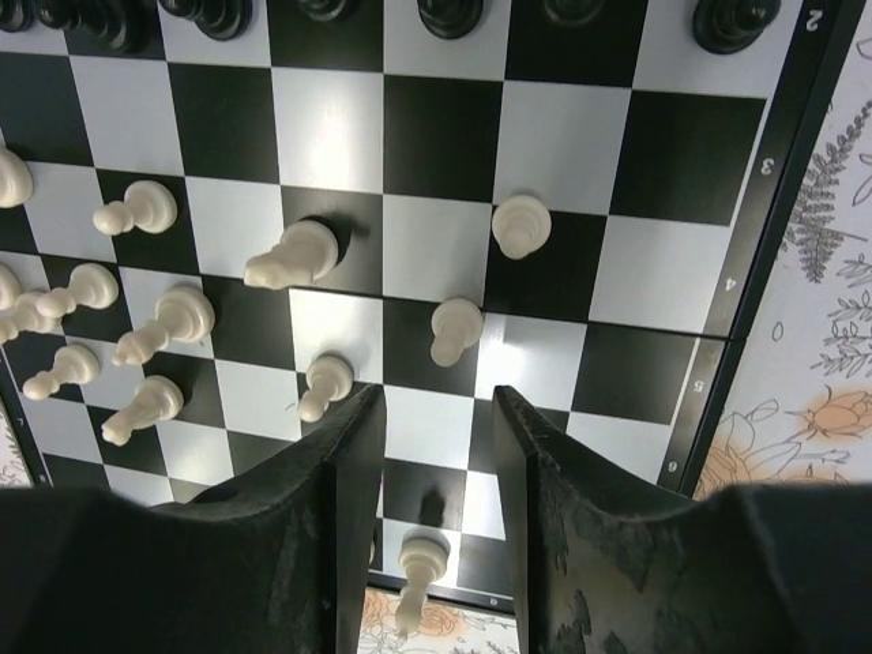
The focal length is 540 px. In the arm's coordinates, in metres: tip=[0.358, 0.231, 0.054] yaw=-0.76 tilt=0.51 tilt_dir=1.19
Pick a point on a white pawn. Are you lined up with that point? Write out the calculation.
White pawn: at (150, 207)
Going straight down, the gripper lands at: (453, 361)
Offset right in the image ~ -0.091 m
Offset up in the image ~ 0.050 m
Image right, in the arm's axes = (cos(yaw), sin(yaw)) = (cos(-0.76), sin(-0.76)) = (0.725, -0.689)
Image up, in the arm's axes = (-sin(yaw), cos(yaw)) = (0.689, 0.725)
Move = offset right * image right + offset up * image up = -0.091 * (0.725, -0.689) + 0.050 * (0.689, 0.725) = (-0.032, 0.099) m
Target = tip + move = (0.358, 0.231) + (-0.032, 0.099) = (0.326, 0.330) m
Length of the move = sqrt((-0.032)**2 + 0.099**2) = 0.104 m
Lined up (within 0.02 m)? 0.104 >= 0.02, so no
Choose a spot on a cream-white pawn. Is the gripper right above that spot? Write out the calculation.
Cream-white pawn: at (76, 367)
Going straight down, the gripper lands at: (453, 361)
Offset right in the image ~ -0.142 m
Offset up in the image ~ -0.011 m
Image right, in the arm's axes = (cos(yaw), sin(yaw)) = (cos(-0.76), sin(-0.76)) = (0.725, -0.689)
Image up, in the arm's axes = (-sin(yaw), cos(yaw)) = (0.689, 0.725)
Move = offset right * image right + offset up * image up = -0.142 * (0.725, -0.689) + (-0.011) * (0.689, 0.725) = (-0.111, 0.090) m
Target = tip + move = (0.358, 0.231) + (-0.111, 0.090) = (0.247, 0.321) m
Length of the move = sqrt((-0.111)**2 + 0.090**2) = 0.143 m
Lined up (within 0.02 m)? 0.143 >= 0.02, so no
